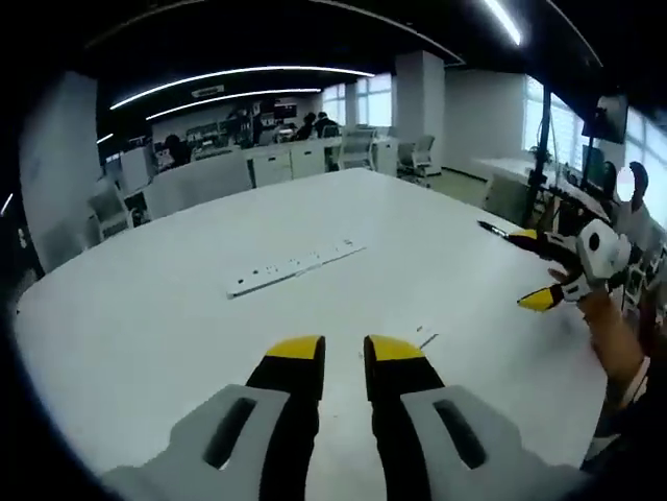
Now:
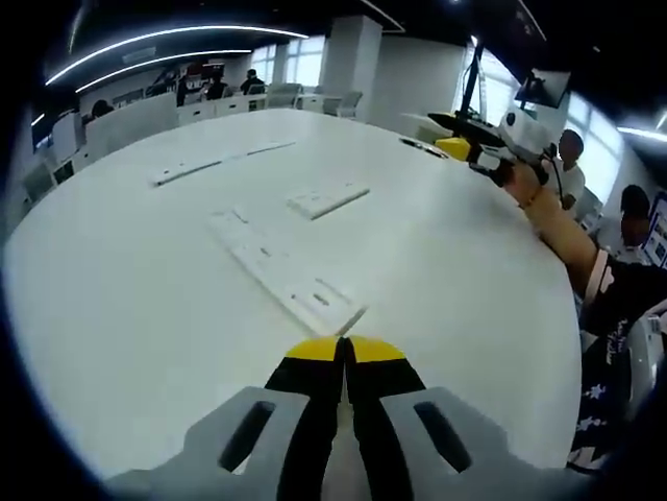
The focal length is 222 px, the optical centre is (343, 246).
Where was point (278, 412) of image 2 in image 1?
on the gripper
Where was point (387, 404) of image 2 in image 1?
on the gripper
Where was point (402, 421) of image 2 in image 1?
on the gripper
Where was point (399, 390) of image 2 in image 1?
on the gripper
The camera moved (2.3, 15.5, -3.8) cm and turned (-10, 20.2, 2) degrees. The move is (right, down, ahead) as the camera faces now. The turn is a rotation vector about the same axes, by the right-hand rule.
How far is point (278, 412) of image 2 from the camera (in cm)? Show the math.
In image 1: it moves with the camera, so can't triangulate
Depth by eye ≈ 5.4 cm
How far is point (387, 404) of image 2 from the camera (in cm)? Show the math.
In image 1: it moves with the camera, so can't triangulate
Depth by eye ≈ 5.9 cm
